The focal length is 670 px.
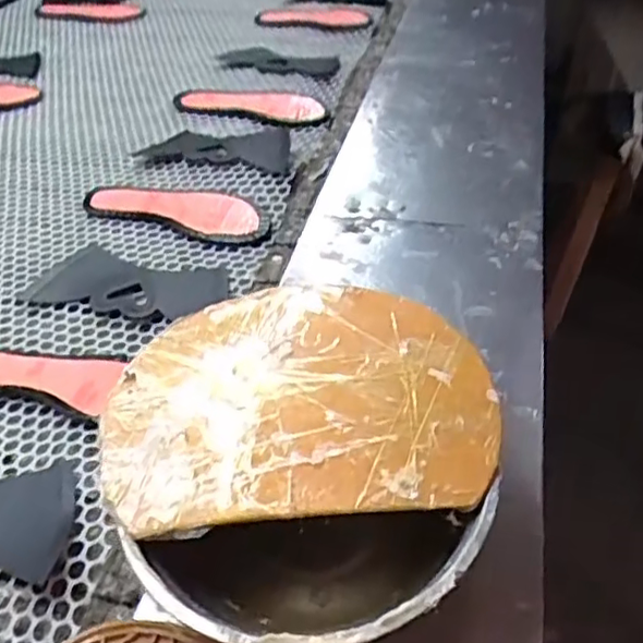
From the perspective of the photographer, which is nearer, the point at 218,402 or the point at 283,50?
the point at 218,402

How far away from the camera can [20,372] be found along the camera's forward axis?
1.931 feet

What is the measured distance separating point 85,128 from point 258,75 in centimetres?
29.3

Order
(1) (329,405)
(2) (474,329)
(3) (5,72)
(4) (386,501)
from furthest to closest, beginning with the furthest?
1. (3) (5,72)
2. (2) (474,329)
3. (1) (329,405)
4. (4) (386,501)

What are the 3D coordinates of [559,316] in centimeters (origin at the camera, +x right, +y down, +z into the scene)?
(46.8, -1.0, 130.2)

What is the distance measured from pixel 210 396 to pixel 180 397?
0.020 meters

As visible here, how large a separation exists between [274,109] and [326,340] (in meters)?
0.596

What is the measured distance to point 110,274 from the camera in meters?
0.694

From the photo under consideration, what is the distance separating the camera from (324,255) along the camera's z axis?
25.77 inches

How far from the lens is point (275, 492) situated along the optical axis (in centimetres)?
37.6

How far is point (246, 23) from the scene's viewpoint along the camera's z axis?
4.312 feet

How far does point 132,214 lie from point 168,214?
4.4cm

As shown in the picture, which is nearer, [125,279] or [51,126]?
[125,279]

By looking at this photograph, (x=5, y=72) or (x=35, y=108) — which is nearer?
(x=35, y=108)

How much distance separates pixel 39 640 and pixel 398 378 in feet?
0.910

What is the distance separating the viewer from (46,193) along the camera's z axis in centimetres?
83.0

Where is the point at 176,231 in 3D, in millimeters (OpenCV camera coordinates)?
(-162, -100, 744)

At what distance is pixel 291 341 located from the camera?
1.522 ft

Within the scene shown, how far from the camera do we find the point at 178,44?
1.317 meters

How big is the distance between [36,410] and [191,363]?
0.630 ft

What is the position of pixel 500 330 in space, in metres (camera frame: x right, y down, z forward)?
(0.153, 0.008, 0.564)

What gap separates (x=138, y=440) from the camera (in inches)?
16.07

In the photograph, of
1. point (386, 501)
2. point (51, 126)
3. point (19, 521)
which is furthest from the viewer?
point (51, 126)
